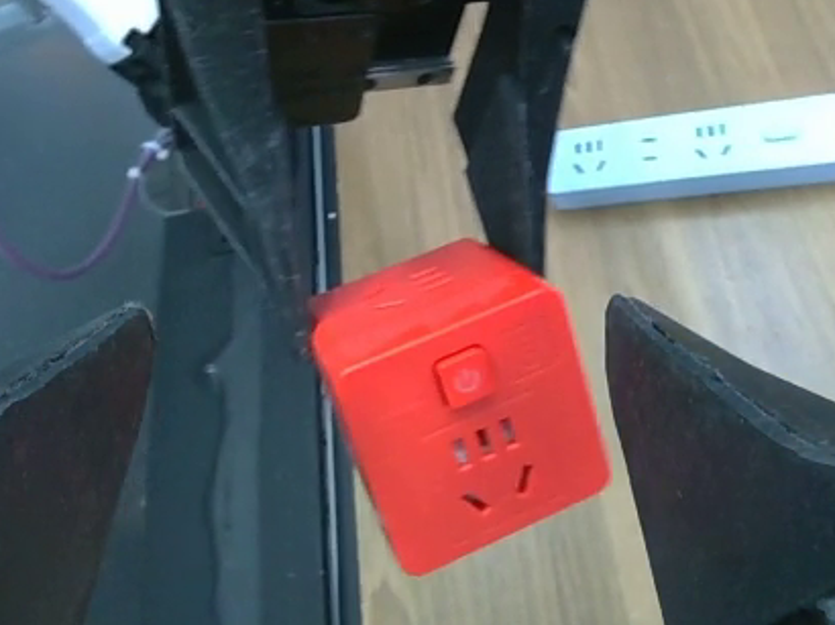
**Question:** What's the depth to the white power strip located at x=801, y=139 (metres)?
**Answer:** 0.439 m

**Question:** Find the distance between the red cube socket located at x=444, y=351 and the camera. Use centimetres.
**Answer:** 18.9 cm

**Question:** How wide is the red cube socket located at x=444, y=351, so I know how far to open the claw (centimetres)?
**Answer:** 5.9 cm

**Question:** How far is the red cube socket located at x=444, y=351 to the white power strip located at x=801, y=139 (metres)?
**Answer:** 0.334 m

